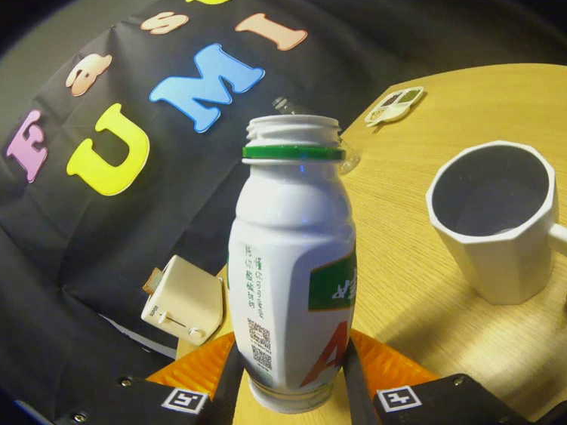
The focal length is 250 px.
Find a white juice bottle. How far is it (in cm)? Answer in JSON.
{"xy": [290, 271], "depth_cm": 8.3}
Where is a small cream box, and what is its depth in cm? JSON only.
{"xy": [183, 308], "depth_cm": 42.1}
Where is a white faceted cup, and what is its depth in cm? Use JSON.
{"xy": [491, 219], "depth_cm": 16.6}
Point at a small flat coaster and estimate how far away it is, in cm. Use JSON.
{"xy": [393, 105], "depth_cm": 54.9}
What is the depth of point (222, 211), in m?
0.753
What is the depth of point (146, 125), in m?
0.606
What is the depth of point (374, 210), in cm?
35.5
